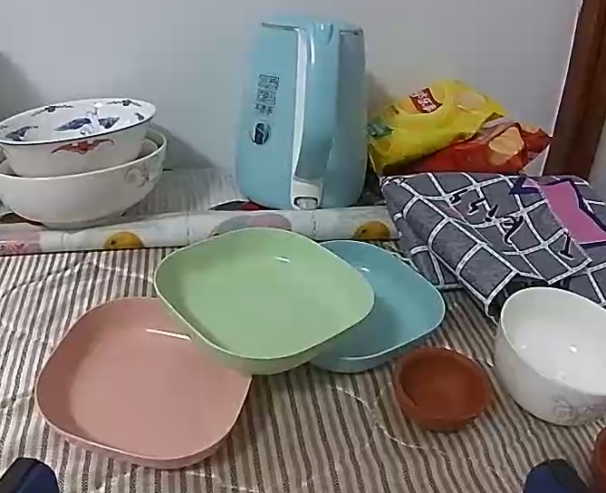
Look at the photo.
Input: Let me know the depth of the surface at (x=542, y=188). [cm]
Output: Roughly 58.4 centimeters.
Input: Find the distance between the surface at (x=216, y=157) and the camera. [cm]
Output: Roughly 70.8 centimeters.
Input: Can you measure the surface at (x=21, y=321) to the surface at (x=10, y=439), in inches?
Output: Roughly 5.1 inches.
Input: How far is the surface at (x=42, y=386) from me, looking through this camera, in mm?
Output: Roughly 337 millimeters.
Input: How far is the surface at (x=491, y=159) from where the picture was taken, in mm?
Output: Roughly 590 millimeters.
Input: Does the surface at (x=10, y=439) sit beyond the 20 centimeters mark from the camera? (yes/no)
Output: Yes.
